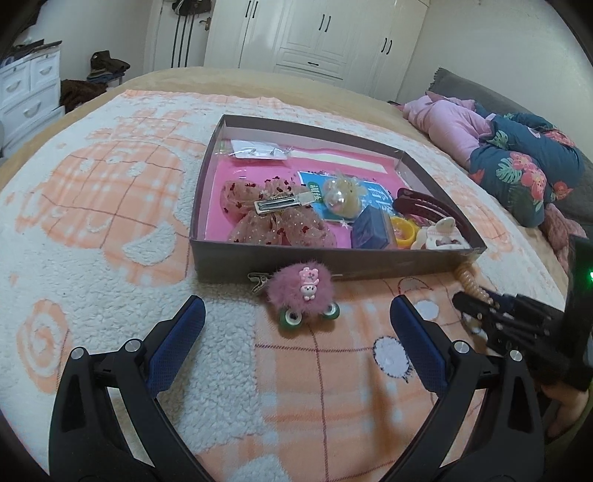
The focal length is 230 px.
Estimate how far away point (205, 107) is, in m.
0.38
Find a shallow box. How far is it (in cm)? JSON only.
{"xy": [221, 261], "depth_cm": 12.5}
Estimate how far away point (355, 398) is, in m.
0.10
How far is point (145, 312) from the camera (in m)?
0.11
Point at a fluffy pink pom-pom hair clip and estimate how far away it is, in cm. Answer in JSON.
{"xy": [301, 290], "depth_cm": 11.8}
